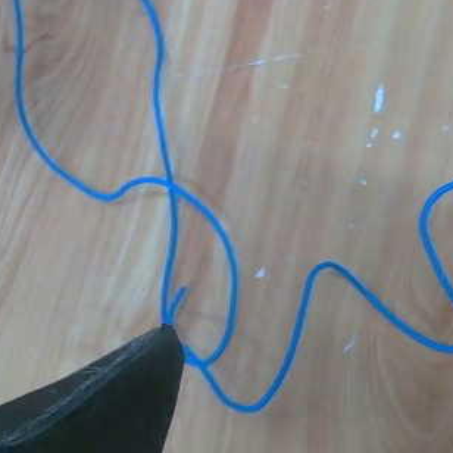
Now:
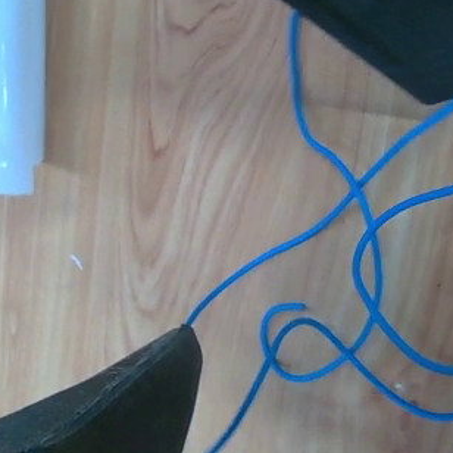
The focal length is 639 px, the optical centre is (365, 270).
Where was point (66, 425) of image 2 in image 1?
on the gripper
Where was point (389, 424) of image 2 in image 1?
hidden
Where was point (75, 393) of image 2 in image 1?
on the gripper
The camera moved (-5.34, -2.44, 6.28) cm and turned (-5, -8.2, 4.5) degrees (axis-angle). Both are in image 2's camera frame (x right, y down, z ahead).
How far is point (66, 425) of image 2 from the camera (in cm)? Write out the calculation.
Match in image 1: it moves with the camera, so can't triangulate
Depth by eye: about 8.7 cm
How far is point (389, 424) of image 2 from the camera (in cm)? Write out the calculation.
Match in image 1: hidden, so can't triangulate
Depth by eye: about 18.5 cm
